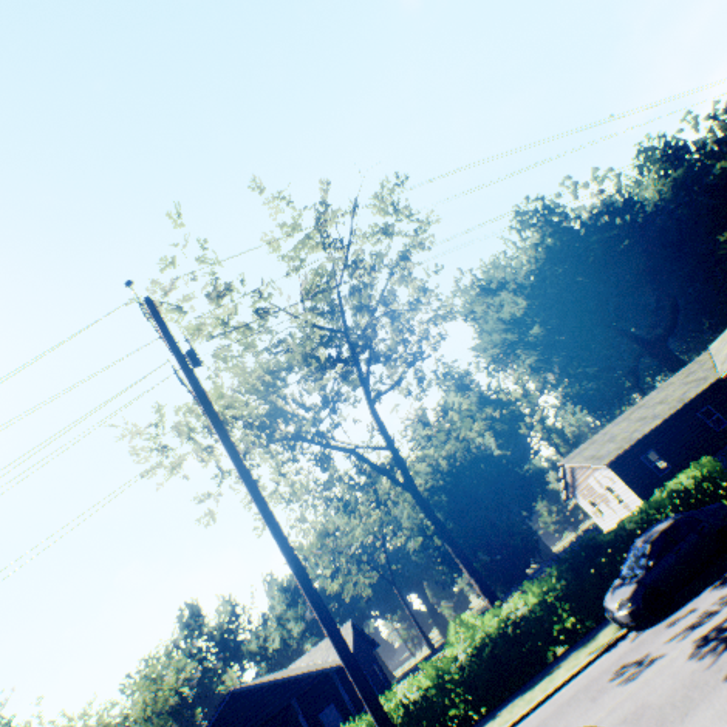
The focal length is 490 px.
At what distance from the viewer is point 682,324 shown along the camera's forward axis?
6682cm

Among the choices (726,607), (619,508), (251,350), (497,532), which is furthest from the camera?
(497,532)

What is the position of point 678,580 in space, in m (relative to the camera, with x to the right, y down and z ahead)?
(8.98, 6.24, 14.86)

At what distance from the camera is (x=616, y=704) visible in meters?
11.1

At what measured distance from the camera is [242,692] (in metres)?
26.8

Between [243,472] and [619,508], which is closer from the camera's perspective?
[243,472]

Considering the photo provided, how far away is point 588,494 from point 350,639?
21092mm

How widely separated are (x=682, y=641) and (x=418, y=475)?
47.9 meters

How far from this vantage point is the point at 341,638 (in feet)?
24.7

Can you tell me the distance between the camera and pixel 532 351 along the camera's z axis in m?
56.1

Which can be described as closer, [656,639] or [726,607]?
[726,607]

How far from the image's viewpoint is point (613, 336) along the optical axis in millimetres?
68557

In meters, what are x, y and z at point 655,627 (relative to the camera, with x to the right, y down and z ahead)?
(7.91, 7.21, 14.11)

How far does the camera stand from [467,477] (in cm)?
5765

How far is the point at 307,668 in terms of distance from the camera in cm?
2807

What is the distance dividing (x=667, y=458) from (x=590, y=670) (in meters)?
23.4

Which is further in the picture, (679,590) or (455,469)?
(455,469)

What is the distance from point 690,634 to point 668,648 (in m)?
0.58

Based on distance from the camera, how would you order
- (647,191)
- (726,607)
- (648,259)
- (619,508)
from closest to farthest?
(726,607)
(619,508)
(648,259)
(647,191)

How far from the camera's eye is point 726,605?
11940mm

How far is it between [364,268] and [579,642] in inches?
689

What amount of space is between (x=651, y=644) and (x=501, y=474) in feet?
162

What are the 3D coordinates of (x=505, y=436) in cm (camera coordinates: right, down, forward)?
(2125, 1119, 7685)
